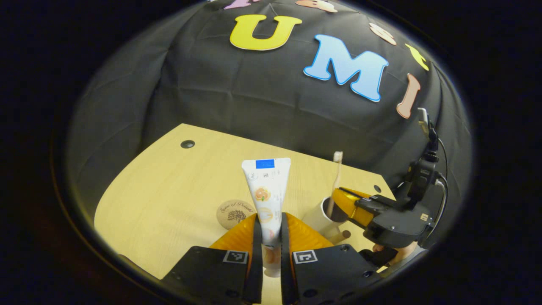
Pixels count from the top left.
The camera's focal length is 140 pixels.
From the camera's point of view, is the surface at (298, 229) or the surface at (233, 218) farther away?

surface at (233, 218)

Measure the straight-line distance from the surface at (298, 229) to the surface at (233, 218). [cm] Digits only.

24.1

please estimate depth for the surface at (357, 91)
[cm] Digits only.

50.7

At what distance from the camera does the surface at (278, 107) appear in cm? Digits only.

62.1

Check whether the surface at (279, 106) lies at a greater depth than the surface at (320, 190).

Yes.

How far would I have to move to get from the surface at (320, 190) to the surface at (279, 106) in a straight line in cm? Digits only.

47.0

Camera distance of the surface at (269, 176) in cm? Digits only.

9.3

